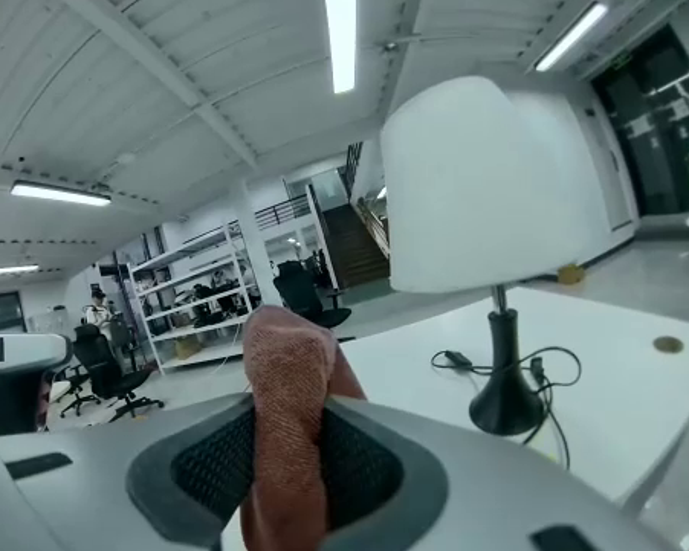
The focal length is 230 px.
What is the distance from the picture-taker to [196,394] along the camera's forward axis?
83.67 inches

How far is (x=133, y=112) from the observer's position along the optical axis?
4.355 ft

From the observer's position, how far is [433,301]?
3409mm

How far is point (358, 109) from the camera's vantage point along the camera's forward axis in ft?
9.542

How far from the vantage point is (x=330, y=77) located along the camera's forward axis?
2112 millimetres

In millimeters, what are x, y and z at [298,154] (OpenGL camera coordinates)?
(-634, 1850, -3258)

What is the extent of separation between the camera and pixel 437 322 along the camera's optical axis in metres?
0.663

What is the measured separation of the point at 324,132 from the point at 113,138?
281.2 centimetres

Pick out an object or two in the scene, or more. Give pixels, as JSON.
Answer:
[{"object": "reddish-brown cloth", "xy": [287, 356]}, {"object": "white shade", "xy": [494, 188]}]

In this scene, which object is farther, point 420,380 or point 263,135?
point 263,135

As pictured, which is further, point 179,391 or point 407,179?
point 179,391

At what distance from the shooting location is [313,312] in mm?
2627

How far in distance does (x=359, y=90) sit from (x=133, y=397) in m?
4.526

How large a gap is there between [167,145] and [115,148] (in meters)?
0.624

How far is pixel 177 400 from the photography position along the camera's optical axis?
199.4cm

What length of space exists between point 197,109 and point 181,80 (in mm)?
330

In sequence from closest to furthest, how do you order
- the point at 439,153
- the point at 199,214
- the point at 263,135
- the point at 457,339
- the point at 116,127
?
the point at 439,153 < the point at 457,339 < the point at 116,127 < the point at 263,135 < the point at 199,214

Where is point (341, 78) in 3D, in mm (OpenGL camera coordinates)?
(60, 1703, -1689)
